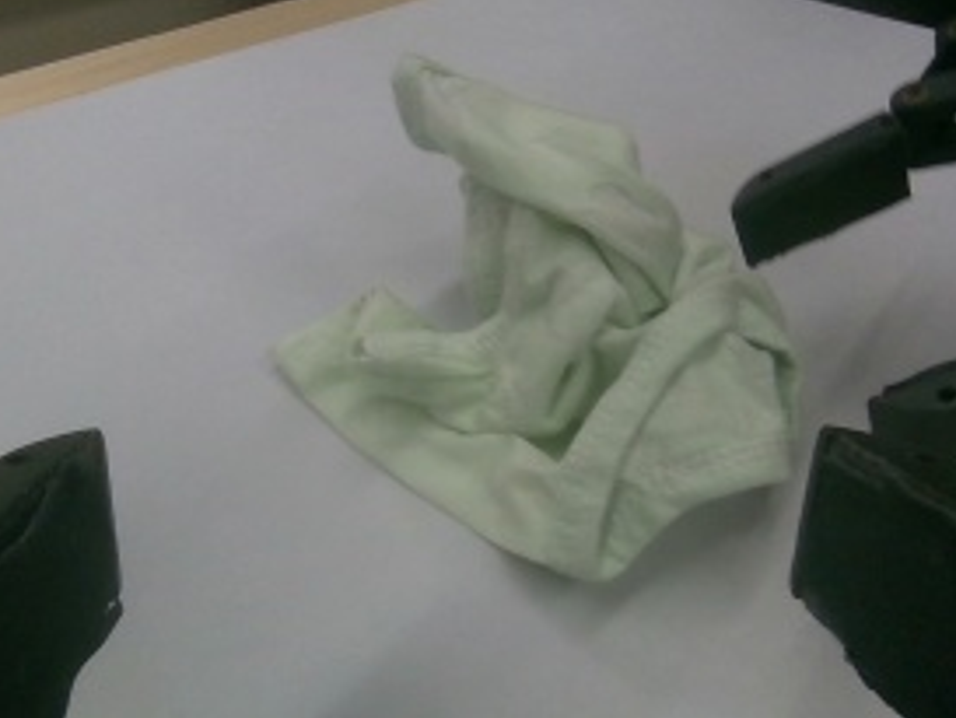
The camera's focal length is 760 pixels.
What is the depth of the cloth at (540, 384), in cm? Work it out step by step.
True size: about 9.6 cm
Opposite edges: (476, 534), (638, 161)
Apparent size = sqrt((638 - 476)^2 + (534 - 161)^2) = 407 px
Distance from the camera = focal length * true size / apparent size = 760 * 9.6 / 407 = 17.9 cm
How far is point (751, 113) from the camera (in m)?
0.345
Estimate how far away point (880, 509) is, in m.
0.078
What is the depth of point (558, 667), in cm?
15.6
